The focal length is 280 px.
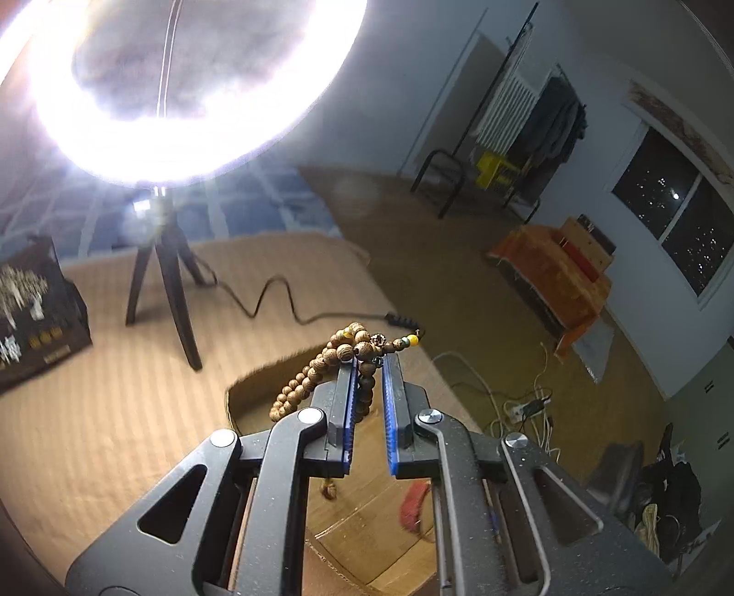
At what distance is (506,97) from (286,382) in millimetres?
1939

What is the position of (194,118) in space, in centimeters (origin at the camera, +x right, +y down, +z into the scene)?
(-12.4, -12.3, 14.8)

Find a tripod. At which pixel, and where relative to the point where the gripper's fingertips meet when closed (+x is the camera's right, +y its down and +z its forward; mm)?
[174, 286], offset (-194, -37, 107)

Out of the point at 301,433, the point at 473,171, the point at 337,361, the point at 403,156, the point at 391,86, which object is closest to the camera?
the point at 301,433

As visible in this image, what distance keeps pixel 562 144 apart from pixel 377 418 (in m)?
2.324

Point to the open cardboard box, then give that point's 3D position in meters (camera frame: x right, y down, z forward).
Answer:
(239, 404), at (-0.133, 0.120, 0.255)

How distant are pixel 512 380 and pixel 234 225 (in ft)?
3.408

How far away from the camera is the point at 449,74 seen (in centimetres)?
148.0

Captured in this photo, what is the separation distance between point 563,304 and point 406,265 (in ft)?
2.904

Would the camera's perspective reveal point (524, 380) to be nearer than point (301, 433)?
No

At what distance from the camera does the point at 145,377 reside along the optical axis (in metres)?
0.241

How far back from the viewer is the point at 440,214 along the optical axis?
5.666 ft

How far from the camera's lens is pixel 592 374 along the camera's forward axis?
1.220 m

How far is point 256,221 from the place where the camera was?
1.728ft

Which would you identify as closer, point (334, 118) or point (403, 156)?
point (334, 118)

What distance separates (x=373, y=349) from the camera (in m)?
0.120

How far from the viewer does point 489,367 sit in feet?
3.108

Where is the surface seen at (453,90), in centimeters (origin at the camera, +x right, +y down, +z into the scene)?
(62.1, -143.2, 160.2)

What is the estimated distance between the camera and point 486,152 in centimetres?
178.7
